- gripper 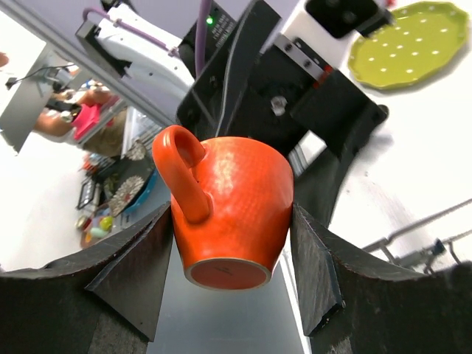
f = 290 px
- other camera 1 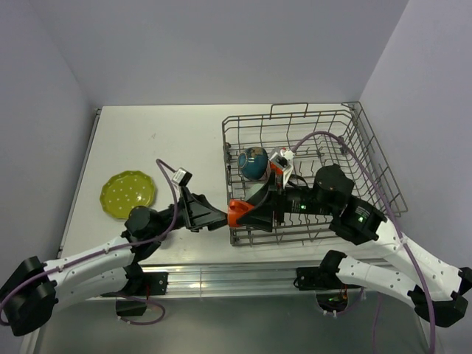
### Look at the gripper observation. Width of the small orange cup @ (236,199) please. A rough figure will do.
about 6 centimetres

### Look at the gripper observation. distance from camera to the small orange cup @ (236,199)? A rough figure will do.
about 12 centimetres

